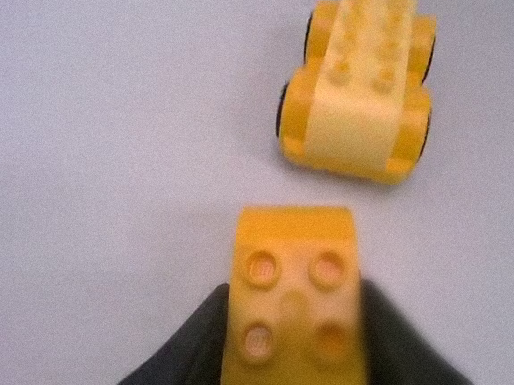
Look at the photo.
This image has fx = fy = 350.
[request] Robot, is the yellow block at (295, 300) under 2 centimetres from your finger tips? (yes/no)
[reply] yes
